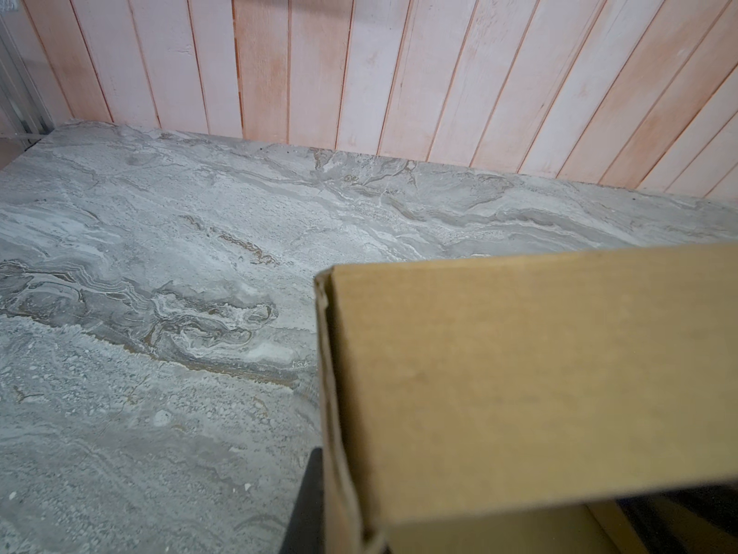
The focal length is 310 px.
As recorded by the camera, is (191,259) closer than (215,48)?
Yes

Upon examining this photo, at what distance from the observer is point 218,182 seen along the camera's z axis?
36.3cm

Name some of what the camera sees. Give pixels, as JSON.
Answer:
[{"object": "raised side wall", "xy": [545, 359]}]

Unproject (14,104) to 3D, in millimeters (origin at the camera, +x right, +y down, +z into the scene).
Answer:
(-465, -213, 359)

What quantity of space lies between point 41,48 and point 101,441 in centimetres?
48.0

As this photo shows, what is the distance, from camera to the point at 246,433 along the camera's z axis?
193 mm

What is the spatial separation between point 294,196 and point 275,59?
17.4cm

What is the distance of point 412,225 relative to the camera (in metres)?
0.38

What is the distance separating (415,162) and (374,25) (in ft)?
0.56

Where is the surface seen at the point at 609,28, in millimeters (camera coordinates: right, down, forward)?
(282, -276, 417)

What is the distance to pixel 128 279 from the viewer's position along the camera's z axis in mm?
248

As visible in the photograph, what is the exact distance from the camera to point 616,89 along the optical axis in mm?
461

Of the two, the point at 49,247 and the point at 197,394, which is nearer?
the point at 197,394

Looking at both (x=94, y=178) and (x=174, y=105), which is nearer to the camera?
(x=94, y=178)

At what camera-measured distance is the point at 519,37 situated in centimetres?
41.1

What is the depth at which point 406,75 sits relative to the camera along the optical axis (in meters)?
0.42

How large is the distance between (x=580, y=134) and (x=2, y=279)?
69.1 cm

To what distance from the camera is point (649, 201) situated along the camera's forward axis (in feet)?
1.75
